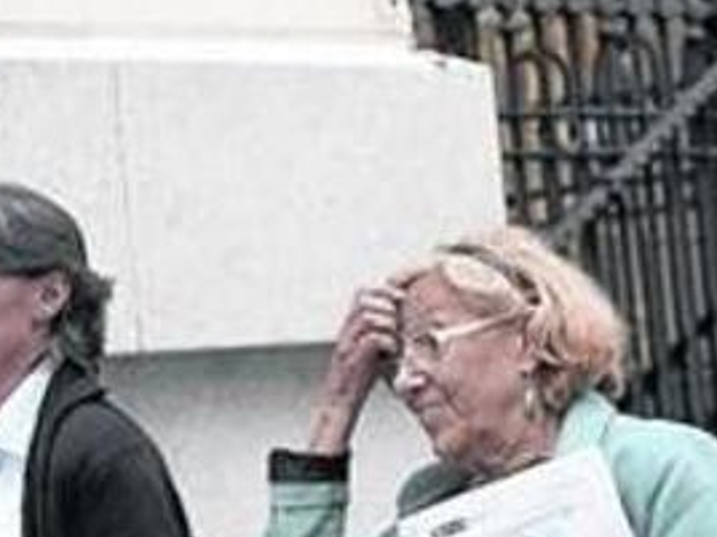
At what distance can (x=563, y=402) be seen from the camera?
2.98m

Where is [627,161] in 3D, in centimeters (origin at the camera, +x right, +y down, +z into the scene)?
(95, -38, 784)

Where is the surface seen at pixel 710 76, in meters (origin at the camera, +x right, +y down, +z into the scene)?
(1.29, -0.71, 8.09)

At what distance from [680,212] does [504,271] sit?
5.29 metres

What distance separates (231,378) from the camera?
568 cm

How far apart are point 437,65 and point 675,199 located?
7.56 ft

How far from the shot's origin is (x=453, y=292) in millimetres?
2937

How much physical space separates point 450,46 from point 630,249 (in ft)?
3.67

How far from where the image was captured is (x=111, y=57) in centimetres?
549

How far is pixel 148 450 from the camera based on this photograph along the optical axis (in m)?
3.21

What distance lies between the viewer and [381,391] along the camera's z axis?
19.2 feet

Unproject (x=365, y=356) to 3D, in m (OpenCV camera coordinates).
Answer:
(0.01, 0.12, 3.08)

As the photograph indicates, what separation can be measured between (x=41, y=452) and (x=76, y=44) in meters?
2.51

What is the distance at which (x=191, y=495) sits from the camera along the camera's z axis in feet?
18.3

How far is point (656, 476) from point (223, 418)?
9.58ft

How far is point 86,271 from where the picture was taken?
11.0 feet

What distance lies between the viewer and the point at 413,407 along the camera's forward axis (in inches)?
116
